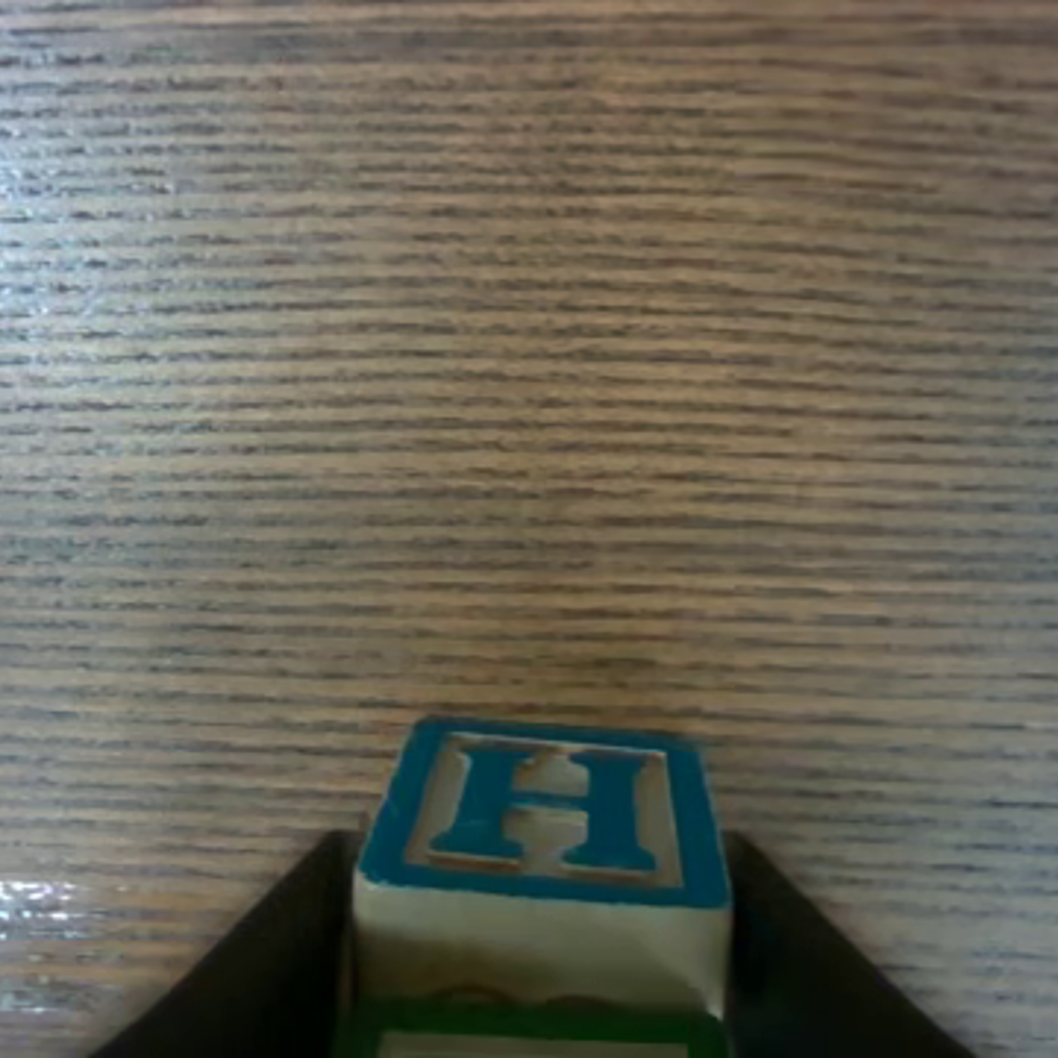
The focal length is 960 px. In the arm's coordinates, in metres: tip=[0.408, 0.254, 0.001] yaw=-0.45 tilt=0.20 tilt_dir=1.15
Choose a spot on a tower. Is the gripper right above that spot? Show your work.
Tower: at (542, 856)
Where the gripper would land: (535, 877)
Offset right in the picture ≈ 0.000 m
Offset up in the picture ≈ 0.011 m
Picture right, in the arm's axes = (cos(yaw), sin(yaw)) = (cos(-0.45), sin(-0.45)) = (0.900, -0.435)
Picture up, in the arm's axes = (-sin(yaw), cos(yaw)) = (0.435, 0.900)
Move = offset right × picture right + offset up × picture up = 0.000 × (0.900, -0.435) + 0.011 × (0.435, 0.900) = (0.005, 0.010) m
Goal = tip + move = (0.408, 0.254) + (0.005, 0.010) = (0.413, 0.264) m
Length of the move = √(0.005² + 0.010²) = 0.011 m
Lined up (within 0.02 m)? 0.011 < 0.02, so yes
